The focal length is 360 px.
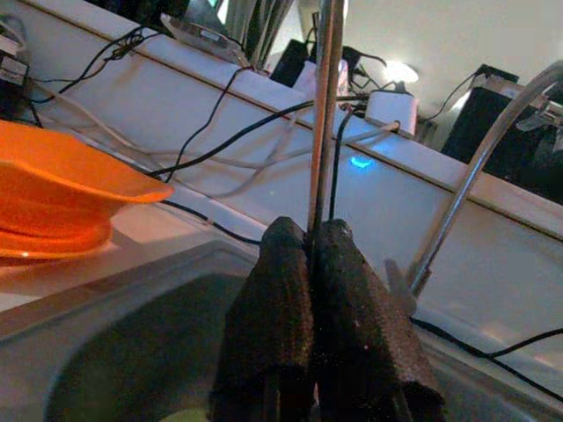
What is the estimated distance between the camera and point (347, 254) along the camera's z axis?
77mm

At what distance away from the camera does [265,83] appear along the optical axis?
509 millimetres

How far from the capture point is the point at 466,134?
569mm

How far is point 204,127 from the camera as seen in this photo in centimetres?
52.7

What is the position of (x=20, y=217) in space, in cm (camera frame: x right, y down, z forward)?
(-17.0, 0.7, 22.7)

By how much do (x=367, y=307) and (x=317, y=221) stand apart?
2.8cm

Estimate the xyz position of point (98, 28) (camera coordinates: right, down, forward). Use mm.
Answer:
(-295, -286, 561)

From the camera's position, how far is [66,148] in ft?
1.198

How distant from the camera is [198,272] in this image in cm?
36.9

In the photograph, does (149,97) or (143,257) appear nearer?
(143,257)

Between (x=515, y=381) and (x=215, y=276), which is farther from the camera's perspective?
(x=515, y=381)

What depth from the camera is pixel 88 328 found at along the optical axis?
209 millimetres

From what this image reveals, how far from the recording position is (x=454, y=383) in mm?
412

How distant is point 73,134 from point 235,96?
0.281m

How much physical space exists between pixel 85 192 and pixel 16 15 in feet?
1.967

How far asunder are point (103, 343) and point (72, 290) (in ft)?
0.149

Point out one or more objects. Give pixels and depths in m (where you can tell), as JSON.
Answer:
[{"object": "thin metal utensil", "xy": [325, 113]}, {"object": "faucet", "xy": [471, 170], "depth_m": 0.437}]

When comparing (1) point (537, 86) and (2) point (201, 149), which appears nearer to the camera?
(1) point (537, 86)
